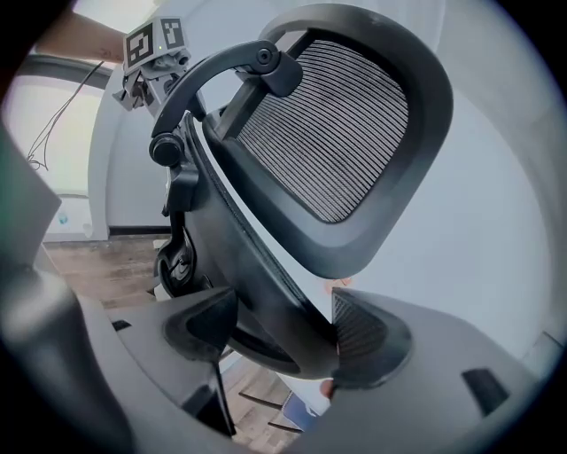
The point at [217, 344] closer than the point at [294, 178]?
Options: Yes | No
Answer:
Yes
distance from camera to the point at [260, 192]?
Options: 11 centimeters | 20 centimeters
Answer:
11 centimeters
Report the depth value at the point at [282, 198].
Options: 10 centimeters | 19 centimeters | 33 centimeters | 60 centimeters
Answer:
10 centimeters
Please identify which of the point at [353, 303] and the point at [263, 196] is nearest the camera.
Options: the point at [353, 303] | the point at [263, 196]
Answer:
the point at [353, 303]
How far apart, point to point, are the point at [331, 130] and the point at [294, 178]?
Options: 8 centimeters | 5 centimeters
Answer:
5 centimeters
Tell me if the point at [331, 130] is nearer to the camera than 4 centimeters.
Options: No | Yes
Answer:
No
